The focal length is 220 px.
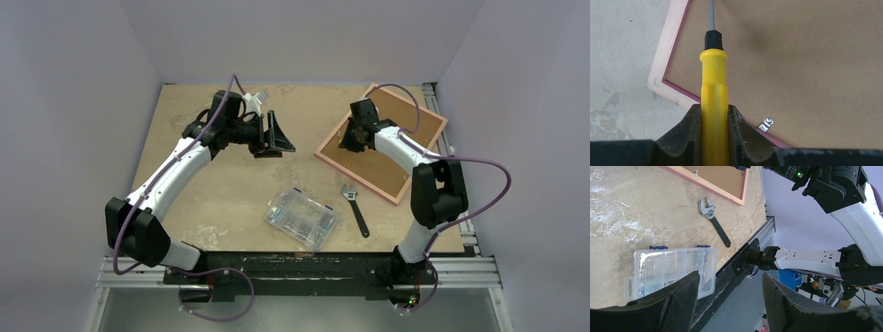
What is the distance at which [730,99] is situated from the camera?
216 millimetres

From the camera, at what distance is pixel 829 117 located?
0.654 feet

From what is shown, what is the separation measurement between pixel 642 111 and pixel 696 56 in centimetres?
10.8

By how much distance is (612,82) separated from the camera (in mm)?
254

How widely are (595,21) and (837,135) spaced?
0.915 feet

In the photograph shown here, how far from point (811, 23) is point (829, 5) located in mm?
18

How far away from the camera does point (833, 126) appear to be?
201 mm

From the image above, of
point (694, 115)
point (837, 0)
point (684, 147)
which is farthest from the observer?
point (837, 0)

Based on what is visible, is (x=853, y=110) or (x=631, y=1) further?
(x=631, y=1)

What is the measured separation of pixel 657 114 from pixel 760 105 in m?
0.125

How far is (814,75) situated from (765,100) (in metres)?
0.048

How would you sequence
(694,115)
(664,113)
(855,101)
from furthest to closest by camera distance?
(664,113), (855,101), (694,115)

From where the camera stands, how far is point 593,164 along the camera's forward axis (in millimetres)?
31

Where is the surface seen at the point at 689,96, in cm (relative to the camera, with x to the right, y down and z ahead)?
(-5.0, 1.4, 22.8)

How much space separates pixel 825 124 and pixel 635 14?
8.51 inches

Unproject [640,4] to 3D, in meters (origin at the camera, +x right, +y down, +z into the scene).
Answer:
(-0.100, -0.081, 0.213)

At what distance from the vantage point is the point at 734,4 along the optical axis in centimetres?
18.6

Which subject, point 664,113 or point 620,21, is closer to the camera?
point 620,21

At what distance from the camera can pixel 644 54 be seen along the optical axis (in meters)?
0.231

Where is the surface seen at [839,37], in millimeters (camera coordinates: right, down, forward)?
(81, -36, 175)

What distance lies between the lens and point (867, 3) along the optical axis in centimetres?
16.4

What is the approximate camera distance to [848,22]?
170 mm

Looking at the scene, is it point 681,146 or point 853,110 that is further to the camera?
point 853,110
